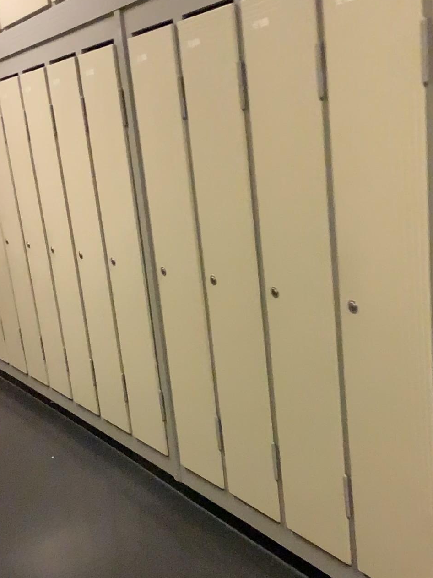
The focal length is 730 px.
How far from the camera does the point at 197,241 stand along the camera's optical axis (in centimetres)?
241

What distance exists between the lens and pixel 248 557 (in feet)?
8.07

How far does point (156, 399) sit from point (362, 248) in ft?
4.49

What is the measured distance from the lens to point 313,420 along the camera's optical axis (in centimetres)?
209

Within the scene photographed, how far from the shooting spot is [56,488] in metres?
3.09

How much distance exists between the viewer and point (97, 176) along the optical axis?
294 cm

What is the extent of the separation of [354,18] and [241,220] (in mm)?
697

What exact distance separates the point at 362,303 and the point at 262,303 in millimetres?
414

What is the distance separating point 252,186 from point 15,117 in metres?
1.90

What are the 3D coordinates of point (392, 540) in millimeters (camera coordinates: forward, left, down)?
(1907, -468, 666)

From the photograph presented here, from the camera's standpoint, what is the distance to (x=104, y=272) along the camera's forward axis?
3.06m

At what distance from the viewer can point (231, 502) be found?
2567 mm

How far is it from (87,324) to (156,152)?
1.09 metres

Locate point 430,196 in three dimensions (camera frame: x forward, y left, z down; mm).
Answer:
(1589, -466, -200)

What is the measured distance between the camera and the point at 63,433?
12.0 ft

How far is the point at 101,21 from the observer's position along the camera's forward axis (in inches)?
106

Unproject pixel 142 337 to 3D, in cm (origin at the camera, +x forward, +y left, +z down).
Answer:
(288, 29, 19)

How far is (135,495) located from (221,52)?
180 cm
